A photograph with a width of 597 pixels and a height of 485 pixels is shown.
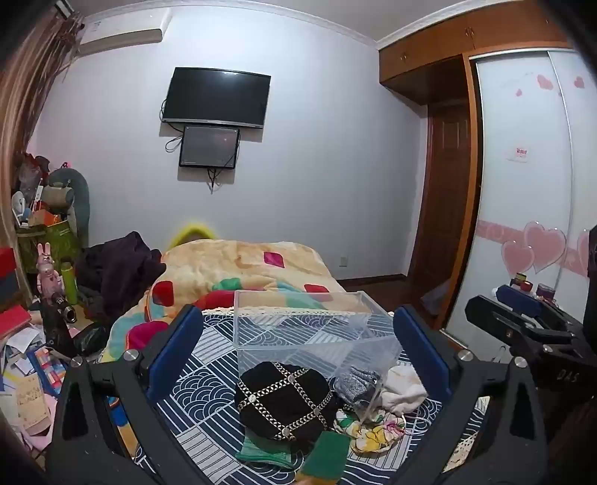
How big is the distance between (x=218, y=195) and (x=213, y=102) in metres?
0.671

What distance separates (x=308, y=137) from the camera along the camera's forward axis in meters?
1.663

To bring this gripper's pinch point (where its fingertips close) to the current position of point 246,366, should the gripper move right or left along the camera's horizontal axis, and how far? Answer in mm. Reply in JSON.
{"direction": "left", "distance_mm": 67}

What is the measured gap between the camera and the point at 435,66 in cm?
117.1

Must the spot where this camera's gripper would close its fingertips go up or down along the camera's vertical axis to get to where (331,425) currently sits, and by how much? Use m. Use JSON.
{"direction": "down", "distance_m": 0.176}

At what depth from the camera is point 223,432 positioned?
18.0 cm

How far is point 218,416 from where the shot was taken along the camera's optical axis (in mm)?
201

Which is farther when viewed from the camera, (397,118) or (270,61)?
(397,118)

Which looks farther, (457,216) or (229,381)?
(457,216)

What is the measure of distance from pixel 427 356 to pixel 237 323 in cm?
26.5

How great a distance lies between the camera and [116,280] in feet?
1.894

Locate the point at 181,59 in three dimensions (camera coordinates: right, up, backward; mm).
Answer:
(-868, 1347, -1131)

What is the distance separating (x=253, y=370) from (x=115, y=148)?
1.745m

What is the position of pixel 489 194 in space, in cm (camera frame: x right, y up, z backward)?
(113.1, 27.8, -99.1)

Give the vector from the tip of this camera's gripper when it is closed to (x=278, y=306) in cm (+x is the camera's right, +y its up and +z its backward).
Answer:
(-4.4, -10.5, -34.9)

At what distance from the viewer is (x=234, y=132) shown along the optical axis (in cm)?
139.1

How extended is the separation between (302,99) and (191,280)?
1565mm

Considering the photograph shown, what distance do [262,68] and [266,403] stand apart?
192.1cm

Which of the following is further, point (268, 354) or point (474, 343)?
point (474, 343)

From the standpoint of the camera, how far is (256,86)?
4.432 ft

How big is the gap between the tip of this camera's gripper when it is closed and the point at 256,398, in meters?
0.137

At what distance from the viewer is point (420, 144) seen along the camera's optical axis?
82.61 inches

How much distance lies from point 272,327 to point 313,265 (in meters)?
0.596

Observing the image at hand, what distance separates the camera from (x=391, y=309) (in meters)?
1.795

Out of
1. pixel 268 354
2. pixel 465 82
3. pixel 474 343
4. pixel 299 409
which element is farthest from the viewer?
pixel 465 82

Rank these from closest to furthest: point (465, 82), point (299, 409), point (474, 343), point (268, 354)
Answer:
point (299, 409) → point (268, 354) → point (474, 343) → point (465, 82)

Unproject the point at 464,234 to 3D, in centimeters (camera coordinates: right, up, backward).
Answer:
(100.7, 4.5, -113.6)
